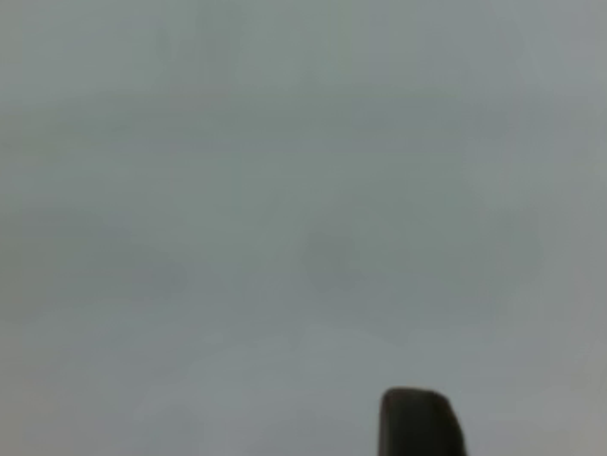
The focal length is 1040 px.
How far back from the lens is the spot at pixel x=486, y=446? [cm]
48.8
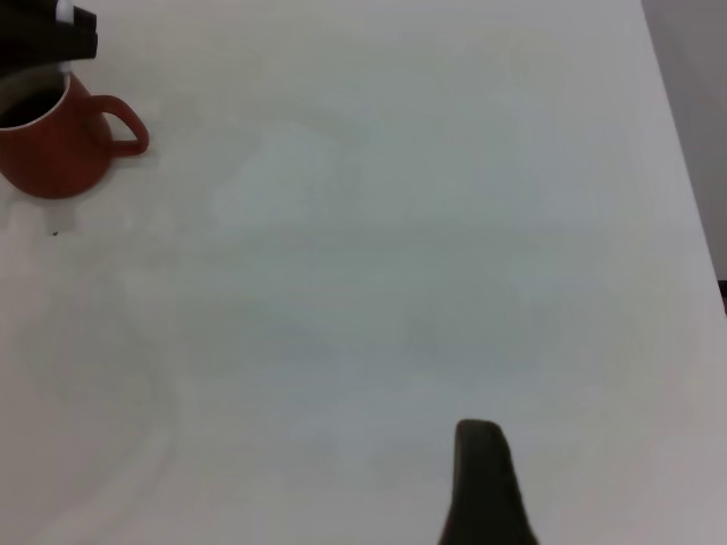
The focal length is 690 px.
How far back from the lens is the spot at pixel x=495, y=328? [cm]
52.4
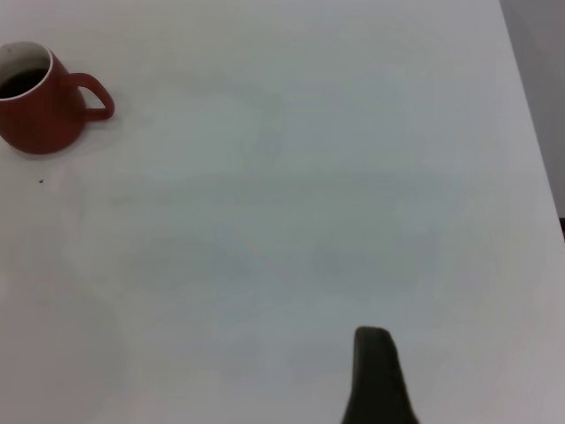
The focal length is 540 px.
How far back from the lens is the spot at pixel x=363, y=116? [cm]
61.0
